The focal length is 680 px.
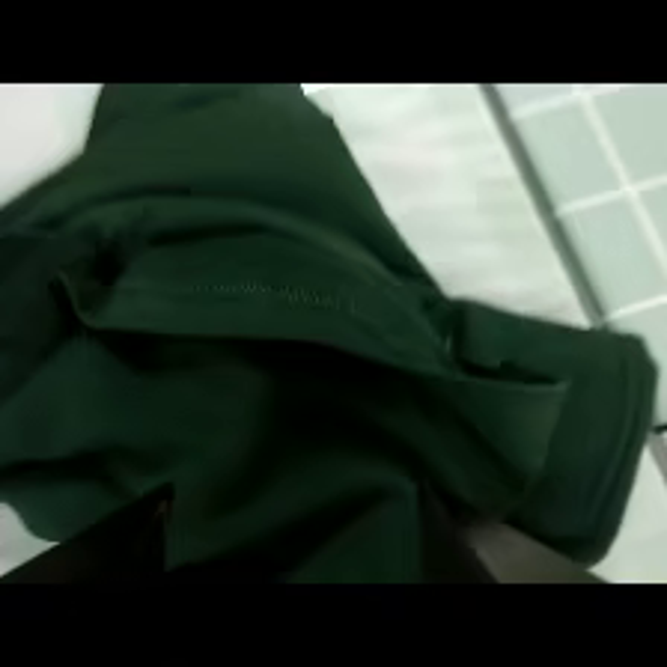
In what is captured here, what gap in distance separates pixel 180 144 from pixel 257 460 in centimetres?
13.7

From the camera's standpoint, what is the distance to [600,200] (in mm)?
288

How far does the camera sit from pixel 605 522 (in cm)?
26.4

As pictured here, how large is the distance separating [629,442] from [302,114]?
190 mm

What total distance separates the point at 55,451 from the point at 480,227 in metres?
0.20

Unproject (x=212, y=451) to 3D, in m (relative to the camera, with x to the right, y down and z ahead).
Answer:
(-0.030, 0.032, 0.270)

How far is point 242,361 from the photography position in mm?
277

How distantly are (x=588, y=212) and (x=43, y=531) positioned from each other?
257mm

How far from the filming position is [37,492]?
0.885 feet

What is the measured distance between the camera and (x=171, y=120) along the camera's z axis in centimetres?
29.4

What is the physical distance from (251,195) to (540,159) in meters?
0.12

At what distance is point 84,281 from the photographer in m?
0.28

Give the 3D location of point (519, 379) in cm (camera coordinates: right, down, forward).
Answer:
(9.2, 0.3, 27.3)

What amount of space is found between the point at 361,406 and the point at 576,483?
8.9cm

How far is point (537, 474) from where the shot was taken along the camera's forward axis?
26.7cm

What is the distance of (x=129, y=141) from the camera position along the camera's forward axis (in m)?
0.29

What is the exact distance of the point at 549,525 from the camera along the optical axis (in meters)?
0.27

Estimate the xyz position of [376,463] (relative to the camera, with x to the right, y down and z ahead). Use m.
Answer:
(0.034, 0.036, 0.269)
